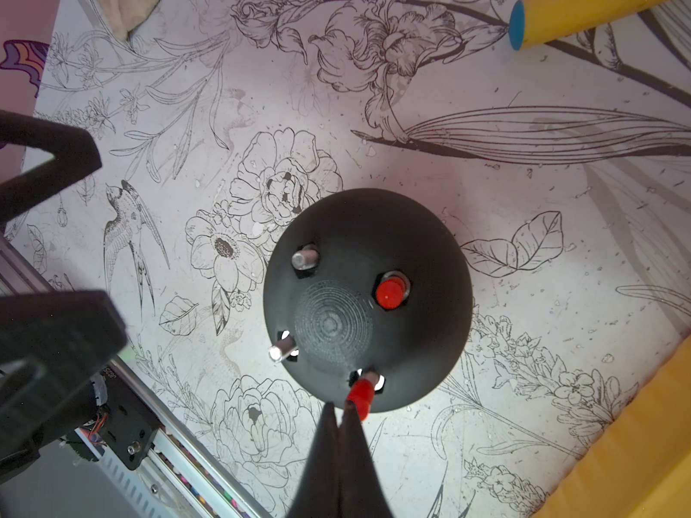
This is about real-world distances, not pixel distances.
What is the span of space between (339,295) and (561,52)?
20.8cm

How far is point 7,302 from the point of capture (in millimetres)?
48

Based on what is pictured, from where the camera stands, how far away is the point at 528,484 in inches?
8.50

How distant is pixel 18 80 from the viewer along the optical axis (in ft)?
1.218

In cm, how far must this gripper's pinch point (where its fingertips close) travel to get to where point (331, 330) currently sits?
3.3

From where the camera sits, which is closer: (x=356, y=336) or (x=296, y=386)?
(x=356, y=336)

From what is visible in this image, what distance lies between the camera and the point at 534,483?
21.4cm

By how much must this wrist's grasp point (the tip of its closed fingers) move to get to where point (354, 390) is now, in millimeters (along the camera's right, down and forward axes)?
(6, -2, 17)

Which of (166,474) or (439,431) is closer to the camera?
(439,431)

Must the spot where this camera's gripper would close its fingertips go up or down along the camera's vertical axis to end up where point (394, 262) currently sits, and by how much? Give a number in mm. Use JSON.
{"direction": "up", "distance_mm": 48}

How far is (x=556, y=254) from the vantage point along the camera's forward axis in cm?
19.9

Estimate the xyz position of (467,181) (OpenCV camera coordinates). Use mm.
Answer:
(87, -52, 211)

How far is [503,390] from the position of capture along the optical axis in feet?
0.707

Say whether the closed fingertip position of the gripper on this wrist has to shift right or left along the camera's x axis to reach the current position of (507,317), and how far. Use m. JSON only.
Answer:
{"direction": "right", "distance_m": 0.117}

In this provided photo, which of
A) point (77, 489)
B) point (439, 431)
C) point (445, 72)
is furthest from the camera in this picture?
point (77, 489)

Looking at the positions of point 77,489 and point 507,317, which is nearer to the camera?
point 507,317

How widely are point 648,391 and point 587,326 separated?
43 mm

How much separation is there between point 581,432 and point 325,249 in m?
0.215

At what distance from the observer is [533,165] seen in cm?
19.8

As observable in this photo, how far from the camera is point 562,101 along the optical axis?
0.191 metres

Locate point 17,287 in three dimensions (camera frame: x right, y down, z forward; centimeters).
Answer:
(-45.0, 3.6, 38.5)

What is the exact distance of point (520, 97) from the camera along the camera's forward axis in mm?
197

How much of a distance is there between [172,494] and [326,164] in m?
0.374

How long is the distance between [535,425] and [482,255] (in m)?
0.117

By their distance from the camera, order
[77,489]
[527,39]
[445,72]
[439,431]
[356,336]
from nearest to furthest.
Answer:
[356,336]
[527,39]
[445,72]
[439,431]
[77,489]

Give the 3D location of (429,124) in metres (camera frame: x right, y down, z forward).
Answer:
(0.062, -0.092, 0.215)

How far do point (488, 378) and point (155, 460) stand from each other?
36.5 cm
